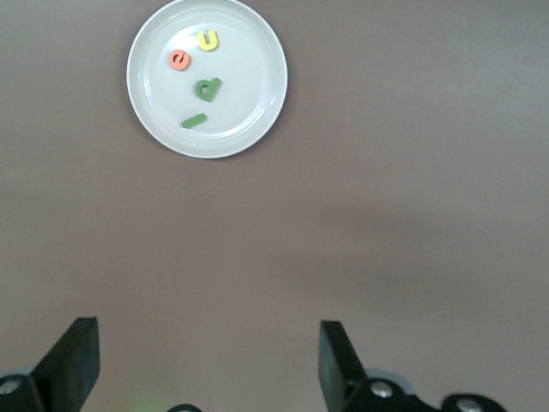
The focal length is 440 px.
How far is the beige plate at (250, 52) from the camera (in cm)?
54.7
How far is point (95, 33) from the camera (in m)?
0.549
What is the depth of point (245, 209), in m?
0.602
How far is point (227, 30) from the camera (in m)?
0.543
